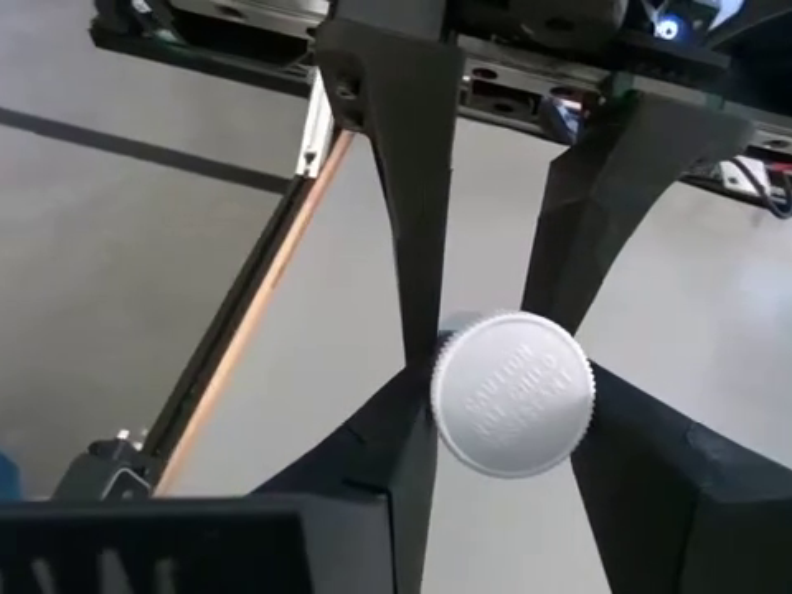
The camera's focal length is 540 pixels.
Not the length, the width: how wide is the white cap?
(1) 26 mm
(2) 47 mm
1
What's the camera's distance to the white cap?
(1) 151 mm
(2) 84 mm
2
